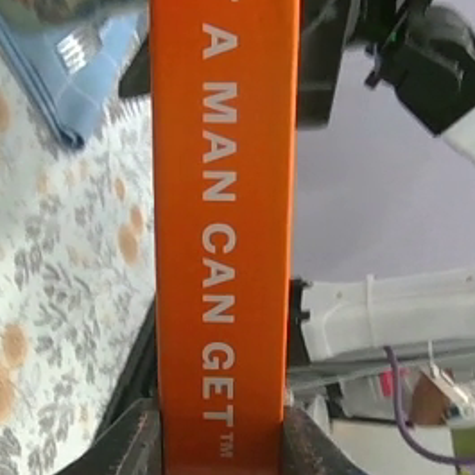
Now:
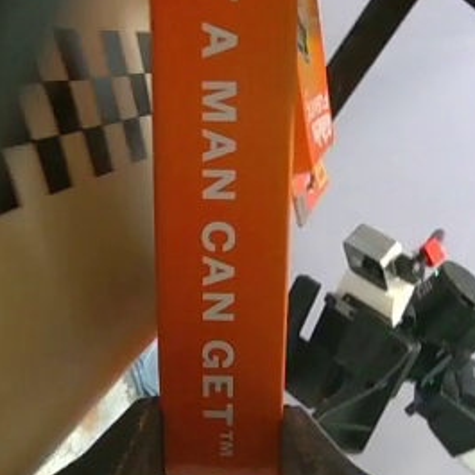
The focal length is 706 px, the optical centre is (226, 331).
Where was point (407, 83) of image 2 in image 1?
out of view
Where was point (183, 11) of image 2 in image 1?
moved
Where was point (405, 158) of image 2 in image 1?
out of view
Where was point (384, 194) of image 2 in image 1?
out of view
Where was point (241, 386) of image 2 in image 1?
moved
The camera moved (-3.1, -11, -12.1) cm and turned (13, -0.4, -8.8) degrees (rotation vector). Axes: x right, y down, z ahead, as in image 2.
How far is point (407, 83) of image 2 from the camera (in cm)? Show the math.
Same point in image 1: out of view, so can't triangulate
Estimated depth ≈ 84.3 cm
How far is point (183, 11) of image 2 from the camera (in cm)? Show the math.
Same point in image 1: it moved, so can't triangulate
Estimated depth ≈ 11.0 cm
